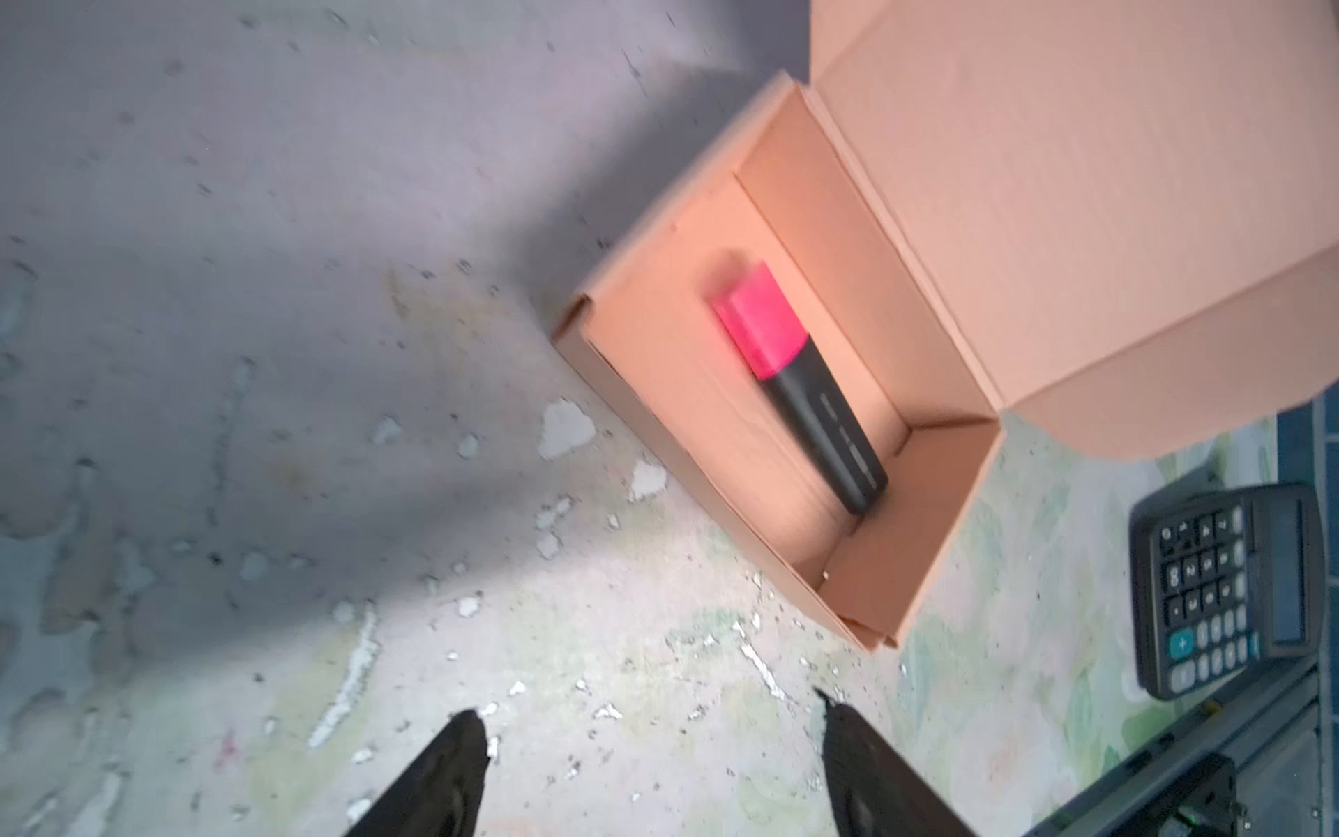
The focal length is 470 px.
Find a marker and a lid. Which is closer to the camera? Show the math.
Marker: pixel (755, 312), depth ≈ 17.4 cm
Lid: pixel (1099, 152), depth ≈ 13.3 cm
Comparison: 13.3 < 17.4
Answer: lid
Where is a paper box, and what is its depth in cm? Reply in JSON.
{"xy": [1034, 204], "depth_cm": 14.5}
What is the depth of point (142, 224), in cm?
11.9
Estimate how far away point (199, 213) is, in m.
0.124
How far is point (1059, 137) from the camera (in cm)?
13.4
